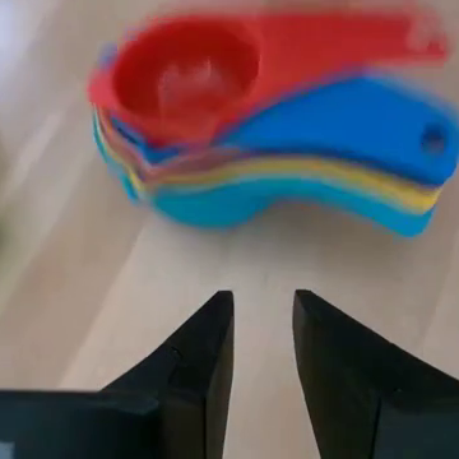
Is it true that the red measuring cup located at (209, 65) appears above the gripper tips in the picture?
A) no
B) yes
B
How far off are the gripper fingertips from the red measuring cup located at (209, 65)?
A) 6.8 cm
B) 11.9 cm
B
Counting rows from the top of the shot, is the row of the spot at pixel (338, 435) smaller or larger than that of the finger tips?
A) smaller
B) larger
B
